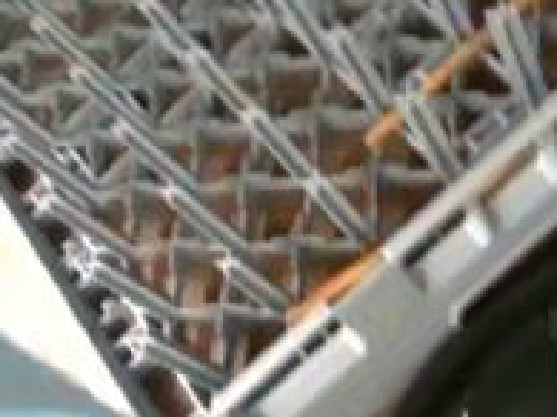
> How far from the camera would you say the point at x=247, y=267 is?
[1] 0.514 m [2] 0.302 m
1
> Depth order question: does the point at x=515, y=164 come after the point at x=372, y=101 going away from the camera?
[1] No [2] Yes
1
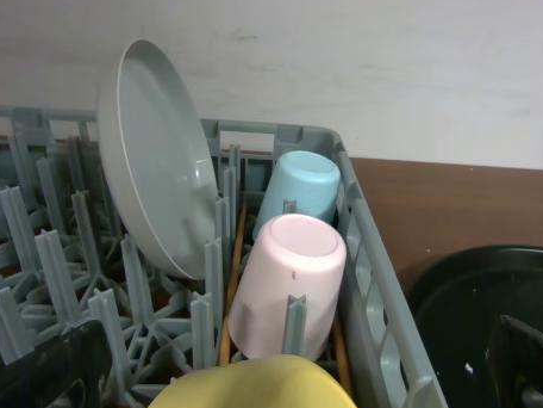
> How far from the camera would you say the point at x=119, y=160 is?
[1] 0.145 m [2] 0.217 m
2
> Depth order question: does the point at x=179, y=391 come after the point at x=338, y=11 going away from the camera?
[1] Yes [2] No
2
